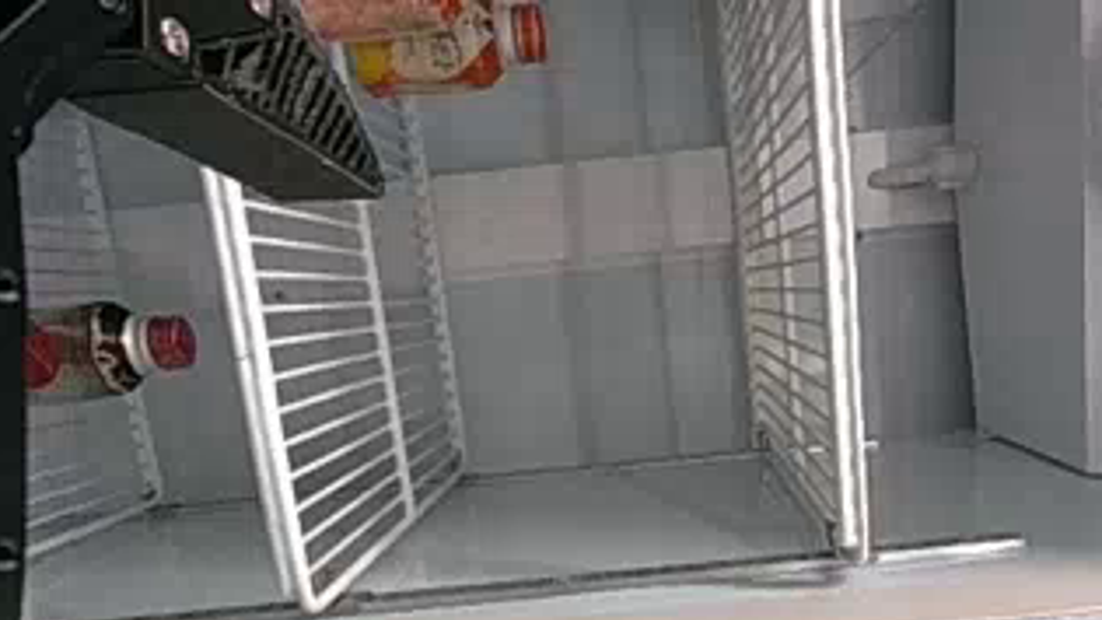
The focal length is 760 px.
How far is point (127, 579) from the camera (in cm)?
51.0
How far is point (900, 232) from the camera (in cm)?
69.0
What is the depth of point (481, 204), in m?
0.675
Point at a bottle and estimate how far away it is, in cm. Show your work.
Position in the image: (96, 348)
Opposite edges: (103, 301), (115, 395)
Span in the image = √((115 - 103)² + (395 - 301)²) = 95 px
Actual span ≈ 6.5 cm
Depth = focal length · actual span / span in the image = 760 · 6.5 / 95 = 52.0 cm
